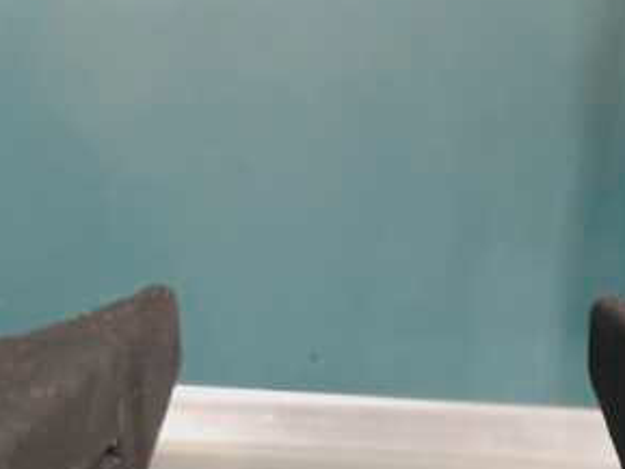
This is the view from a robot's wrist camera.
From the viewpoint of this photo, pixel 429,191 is 30.0 cm away.
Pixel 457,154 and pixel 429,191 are 1.1 cm apart.
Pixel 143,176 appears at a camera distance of 29.9 cm.
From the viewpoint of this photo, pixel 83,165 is 29.9 cm away.
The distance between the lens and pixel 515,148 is 30.5 cm.
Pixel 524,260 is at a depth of 29.4 cm.
